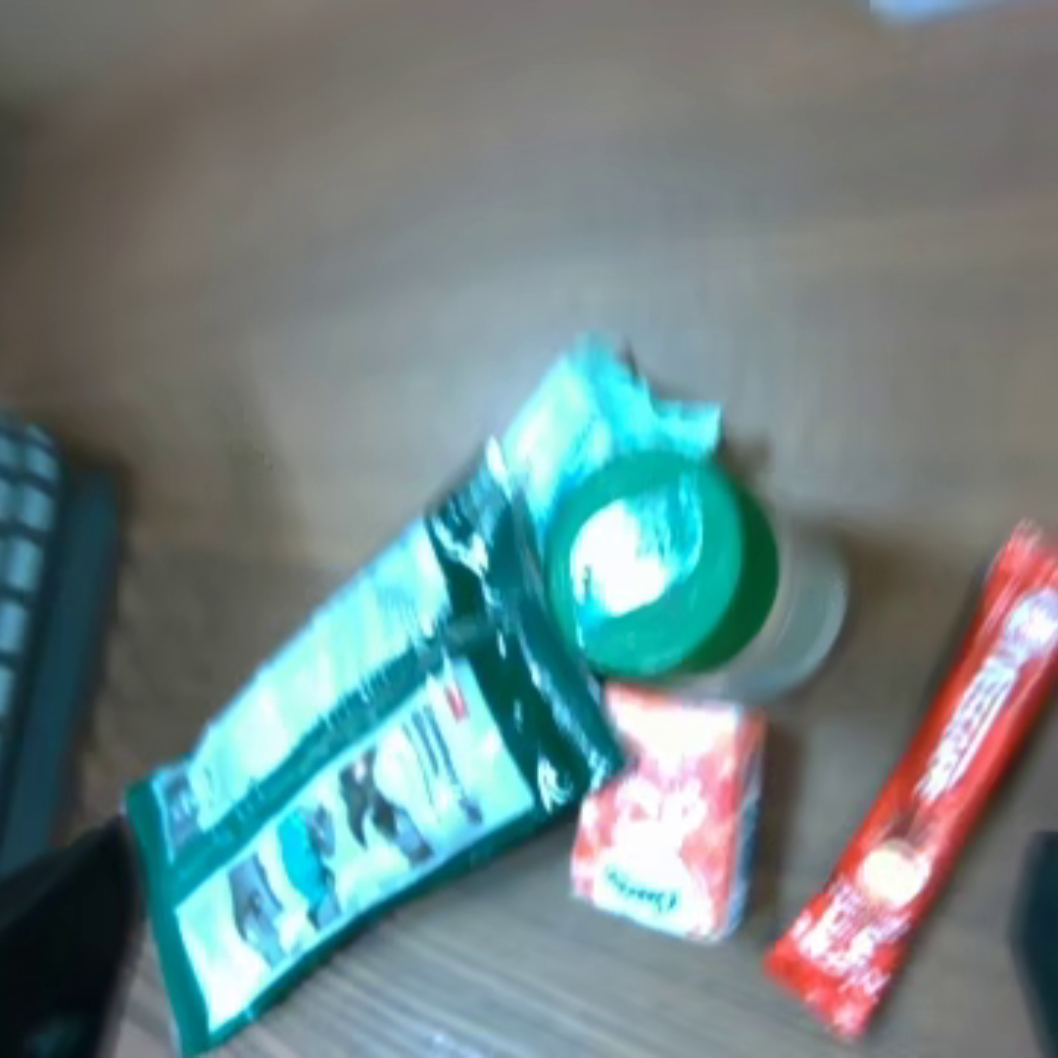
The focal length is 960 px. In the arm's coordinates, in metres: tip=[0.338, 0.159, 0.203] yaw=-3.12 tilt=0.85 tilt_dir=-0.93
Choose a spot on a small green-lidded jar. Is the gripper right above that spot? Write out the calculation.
Small green-lidded jar: pixel (695, 592)
Going straight down, the gripper lands at: (1004, 796)
Gap right in the image ≈ -0.057 m
Gap up in the image ≈ 0.053 m
Image right, in the arm's axes = (cos(yaw), sin(yaw)) = (cos(-3.12), sin(-3.12)) = (-1.000, -0.022)
Image up, in the arm's axes = (-sin(yaw), cos(yaw)) = (0.022, -1.000)
Move = gap right × image right + gap up × image up = -0.057 × (-1.000, -0.022) + 0.053 × (0.022, -1.000) = (0.058, -0.052) m
Target = tip + move = (0.338, 0.159) + (0.058, -0.052) = (0.396, 0.107) m
Distance to move = √(0.058² + (-0.052)²) = 0.078 m
Lined up (within 0.02 m)? 0.078 ≥ 0.02, so no
